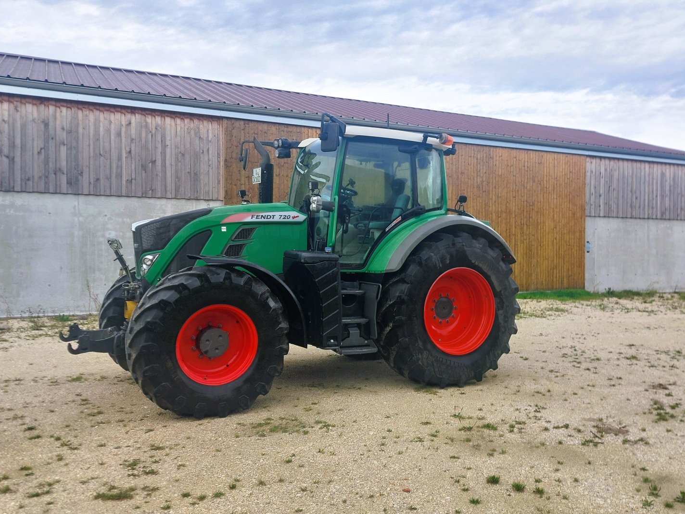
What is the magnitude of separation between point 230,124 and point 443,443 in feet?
30.5

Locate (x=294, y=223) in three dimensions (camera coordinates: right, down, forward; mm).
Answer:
(-446, -316, 5667)

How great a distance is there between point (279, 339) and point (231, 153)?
310 inches

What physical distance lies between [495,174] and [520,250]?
2.01 m

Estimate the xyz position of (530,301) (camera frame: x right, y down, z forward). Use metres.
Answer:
(4.22, 1.00, 13.74)

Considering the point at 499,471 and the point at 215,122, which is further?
the point at 215,122

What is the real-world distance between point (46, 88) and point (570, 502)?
1061 cm

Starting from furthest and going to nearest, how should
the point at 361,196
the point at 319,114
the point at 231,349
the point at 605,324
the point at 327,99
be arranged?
the point at 327,99
the point at 319,114
the point at 605,324
the point at 361,196
the point at 231,349

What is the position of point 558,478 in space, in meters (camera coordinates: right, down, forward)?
(1.31, 1.34, 3.70)

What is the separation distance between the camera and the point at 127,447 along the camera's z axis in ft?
13.5

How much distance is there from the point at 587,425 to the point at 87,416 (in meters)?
3.94

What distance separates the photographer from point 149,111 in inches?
452

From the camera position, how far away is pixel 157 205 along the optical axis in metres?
11.6

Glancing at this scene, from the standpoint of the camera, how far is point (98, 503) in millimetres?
3253

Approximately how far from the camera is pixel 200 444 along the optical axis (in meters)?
4.15

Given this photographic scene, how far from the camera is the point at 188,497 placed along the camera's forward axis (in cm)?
334

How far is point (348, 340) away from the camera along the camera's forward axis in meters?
5.56

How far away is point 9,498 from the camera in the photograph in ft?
10.9

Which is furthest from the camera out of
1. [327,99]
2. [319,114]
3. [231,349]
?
[327,99]

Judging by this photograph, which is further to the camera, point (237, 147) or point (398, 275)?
point (237, 147)

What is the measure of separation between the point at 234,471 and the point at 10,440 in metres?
1.76

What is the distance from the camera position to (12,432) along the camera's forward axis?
443 centimetres
